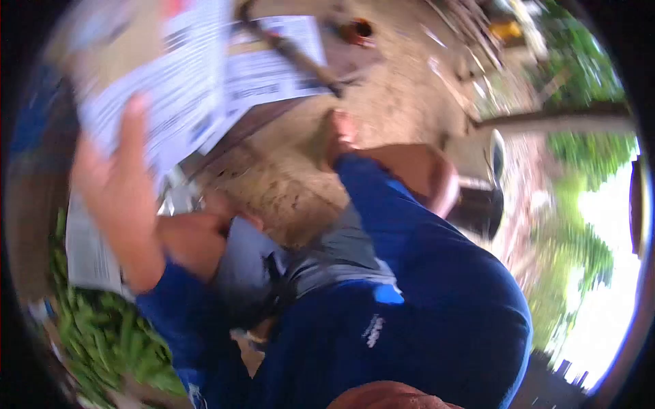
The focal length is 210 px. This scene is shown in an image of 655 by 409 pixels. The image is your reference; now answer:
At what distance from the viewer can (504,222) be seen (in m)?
1.71

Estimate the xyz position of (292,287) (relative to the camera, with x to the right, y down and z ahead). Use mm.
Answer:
(-66, 151, 380)

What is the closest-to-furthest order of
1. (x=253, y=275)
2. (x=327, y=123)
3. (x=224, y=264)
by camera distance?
(x=224, y=264) < (x=253, y=275) < (x=327, y=123)

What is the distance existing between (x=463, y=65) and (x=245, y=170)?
1770mm

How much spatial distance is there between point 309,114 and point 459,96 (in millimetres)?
1172

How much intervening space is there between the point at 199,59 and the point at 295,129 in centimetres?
56.1

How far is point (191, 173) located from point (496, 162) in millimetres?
1298

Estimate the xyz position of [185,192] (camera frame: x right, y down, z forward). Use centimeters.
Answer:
(-43.3, -5.0, 53.2)

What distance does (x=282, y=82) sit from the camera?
42.4 centimetres

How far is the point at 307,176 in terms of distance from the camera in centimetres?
74.1

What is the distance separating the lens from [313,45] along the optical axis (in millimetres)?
422

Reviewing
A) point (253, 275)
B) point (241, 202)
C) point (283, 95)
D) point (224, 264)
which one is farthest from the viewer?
point (241, 202)

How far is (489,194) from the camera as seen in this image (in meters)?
0.80

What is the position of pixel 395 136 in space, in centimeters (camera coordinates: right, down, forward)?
(29.9, -31.9, 85.9)

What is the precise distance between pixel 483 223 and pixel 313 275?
0.94 m

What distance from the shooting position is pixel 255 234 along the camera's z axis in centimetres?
42.6

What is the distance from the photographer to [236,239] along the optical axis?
355mm

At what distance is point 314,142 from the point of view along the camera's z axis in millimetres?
720

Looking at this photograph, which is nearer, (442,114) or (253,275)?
(253,275)

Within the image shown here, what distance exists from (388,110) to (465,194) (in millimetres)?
568

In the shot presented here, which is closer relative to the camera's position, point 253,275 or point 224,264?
point 224,264

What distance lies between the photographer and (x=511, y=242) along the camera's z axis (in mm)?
2026

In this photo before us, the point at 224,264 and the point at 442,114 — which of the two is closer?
the point at 224,264
